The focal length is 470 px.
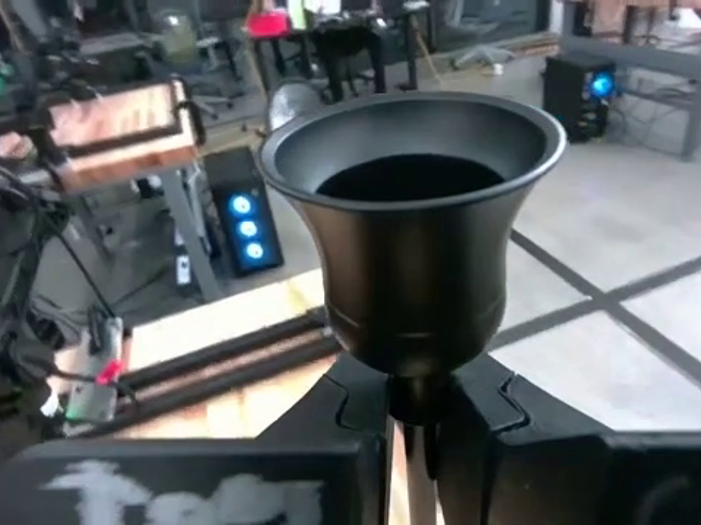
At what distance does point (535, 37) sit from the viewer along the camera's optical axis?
4.617 meters

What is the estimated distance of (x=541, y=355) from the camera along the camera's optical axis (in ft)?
5.385

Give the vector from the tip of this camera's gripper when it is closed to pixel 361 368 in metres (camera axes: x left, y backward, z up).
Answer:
(0.013, 0.031, 0.001)

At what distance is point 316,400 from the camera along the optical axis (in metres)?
0.068

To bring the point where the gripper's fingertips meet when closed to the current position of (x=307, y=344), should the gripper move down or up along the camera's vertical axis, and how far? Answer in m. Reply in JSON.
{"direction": "down", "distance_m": 0.083}

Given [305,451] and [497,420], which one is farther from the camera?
[497,420]

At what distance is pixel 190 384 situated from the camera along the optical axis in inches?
22.11

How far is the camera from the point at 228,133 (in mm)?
3881

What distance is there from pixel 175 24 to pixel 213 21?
1.039 feet

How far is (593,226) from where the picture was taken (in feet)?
7.371

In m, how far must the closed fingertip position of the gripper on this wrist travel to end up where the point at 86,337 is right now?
0.661

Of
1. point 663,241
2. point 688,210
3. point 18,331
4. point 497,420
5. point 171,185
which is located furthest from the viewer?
point 688,210

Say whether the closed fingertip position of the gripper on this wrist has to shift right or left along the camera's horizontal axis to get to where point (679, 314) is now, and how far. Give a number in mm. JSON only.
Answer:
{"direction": "right", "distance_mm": 1204}

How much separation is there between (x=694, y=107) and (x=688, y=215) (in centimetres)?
79.5

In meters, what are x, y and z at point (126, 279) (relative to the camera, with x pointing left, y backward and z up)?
(0.984, -2.122, -0.074)

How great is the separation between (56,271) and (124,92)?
93.6 centimetres

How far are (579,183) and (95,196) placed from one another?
2.913m

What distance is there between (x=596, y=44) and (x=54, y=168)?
319.5 centimetres

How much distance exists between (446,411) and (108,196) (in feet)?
10.833

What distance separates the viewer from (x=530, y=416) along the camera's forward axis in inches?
2.46

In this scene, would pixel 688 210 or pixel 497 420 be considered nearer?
pixel 497 420

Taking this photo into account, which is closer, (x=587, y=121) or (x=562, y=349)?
(x=562, y=349)

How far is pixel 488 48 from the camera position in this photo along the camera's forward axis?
183.31 inches

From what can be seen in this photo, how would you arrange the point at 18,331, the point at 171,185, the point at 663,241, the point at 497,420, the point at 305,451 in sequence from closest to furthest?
the point at 305,451, the point at 497,420, the point at 18,331, the point at 171,185, the point at 663,241

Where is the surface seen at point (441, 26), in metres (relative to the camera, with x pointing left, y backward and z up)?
(-0.837, -4.296, 2.159)

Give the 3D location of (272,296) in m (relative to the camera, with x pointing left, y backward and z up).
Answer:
(0.114, -0.703, -0.050)

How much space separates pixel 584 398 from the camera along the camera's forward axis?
146.7 centimetres
